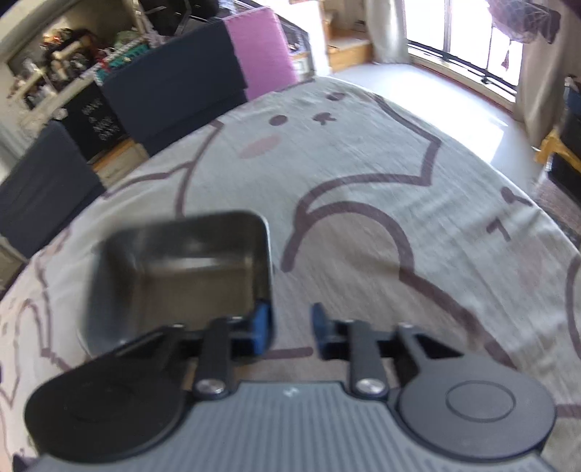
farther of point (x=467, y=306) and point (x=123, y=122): point (x=123, y=122)
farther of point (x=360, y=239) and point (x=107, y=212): point (x=107, y=212)
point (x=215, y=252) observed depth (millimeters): 193
